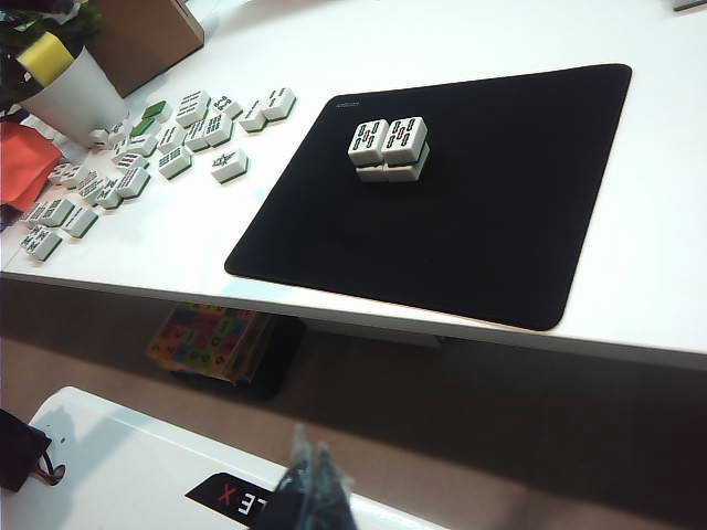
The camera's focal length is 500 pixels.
[request] so is the tiles left of the tool tip or what
A) Yes B) No
[reply] B
